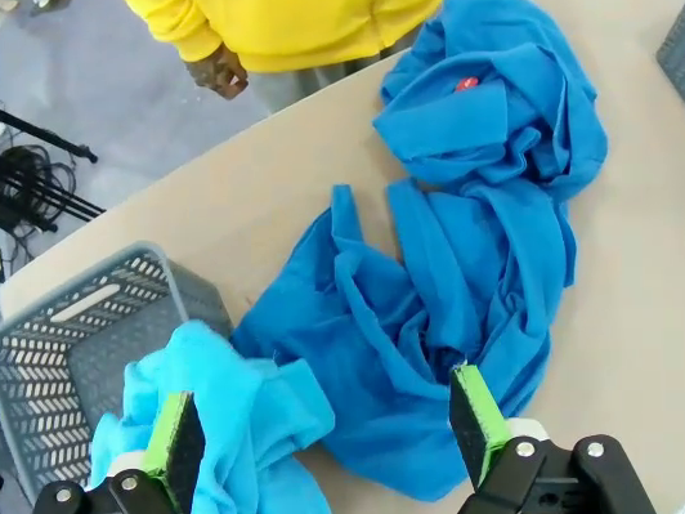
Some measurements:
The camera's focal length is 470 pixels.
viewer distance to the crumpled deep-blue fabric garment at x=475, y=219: 39.5 centimetres.
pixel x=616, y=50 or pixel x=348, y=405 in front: Pixel x=348, y=405.
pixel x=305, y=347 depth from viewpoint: 38.9 centimetres.
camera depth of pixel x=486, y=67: 36.7 centimetres.
